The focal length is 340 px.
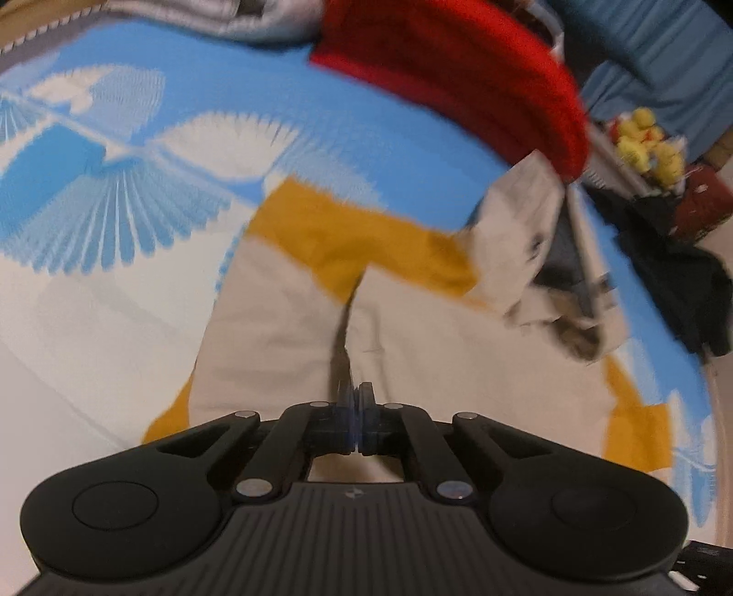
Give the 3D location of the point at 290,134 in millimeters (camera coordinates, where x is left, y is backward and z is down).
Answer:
(78, -360, -201)

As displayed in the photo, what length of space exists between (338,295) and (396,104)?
18.22 inches

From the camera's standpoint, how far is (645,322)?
54.2 cm

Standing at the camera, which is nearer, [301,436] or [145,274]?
[301,436]

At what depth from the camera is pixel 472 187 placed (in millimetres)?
461

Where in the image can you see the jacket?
[275, 330]

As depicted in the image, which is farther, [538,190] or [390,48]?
[390,48]

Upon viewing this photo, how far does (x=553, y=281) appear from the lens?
0.340m

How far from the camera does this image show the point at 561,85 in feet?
1.376

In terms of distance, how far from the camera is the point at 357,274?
242 millimetres

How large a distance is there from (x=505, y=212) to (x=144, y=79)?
0.519 metres

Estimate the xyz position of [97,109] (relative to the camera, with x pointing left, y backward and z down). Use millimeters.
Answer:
(311, -266, -234)

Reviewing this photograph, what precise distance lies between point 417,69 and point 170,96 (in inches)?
16.00

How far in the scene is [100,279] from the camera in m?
0.193

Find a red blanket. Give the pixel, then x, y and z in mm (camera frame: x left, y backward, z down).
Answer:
[458, 74], at (-174, -464, -395)

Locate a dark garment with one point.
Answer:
[678, 284]

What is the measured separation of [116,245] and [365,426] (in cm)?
23.2

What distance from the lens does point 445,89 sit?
50.3 centimetres

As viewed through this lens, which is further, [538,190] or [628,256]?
[628,256]

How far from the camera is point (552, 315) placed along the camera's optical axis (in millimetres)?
334
